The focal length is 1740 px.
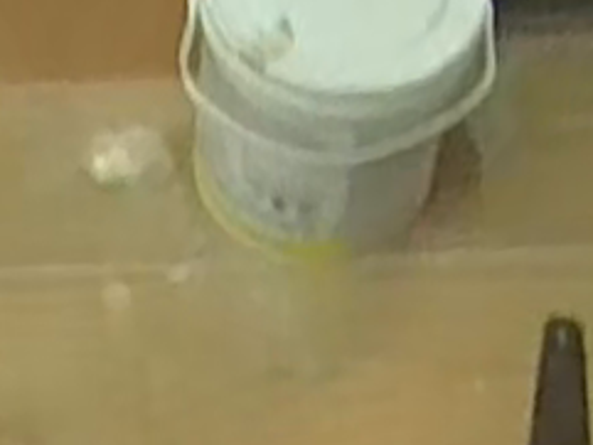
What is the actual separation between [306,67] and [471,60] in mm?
114

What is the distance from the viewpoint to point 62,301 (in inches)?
46.09

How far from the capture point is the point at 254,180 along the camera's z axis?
113.4 centimetres

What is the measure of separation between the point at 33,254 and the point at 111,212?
0.062 meters

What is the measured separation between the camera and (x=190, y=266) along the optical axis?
3.884 feet

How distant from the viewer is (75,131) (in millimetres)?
1245

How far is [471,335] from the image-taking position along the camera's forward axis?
3.825 feet

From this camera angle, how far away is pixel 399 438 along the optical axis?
1.127 metres

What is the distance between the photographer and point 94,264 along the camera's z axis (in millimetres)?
1185

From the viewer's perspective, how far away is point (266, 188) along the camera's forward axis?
1.136 meters

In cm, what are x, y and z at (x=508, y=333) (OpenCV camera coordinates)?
(14.2, 7.5, 117.3)

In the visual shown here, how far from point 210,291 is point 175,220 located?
0.204 ft

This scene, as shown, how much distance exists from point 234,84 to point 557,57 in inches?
12.31

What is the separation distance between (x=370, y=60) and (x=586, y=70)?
286 millimetres

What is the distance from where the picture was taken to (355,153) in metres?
1.093

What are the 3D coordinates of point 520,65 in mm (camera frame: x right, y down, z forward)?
(160, -112, 1252)

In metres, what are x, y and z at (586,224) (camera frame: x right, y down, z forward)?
(0.200, 0.002, 1.209)

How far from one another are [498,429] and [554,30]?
31.3cm
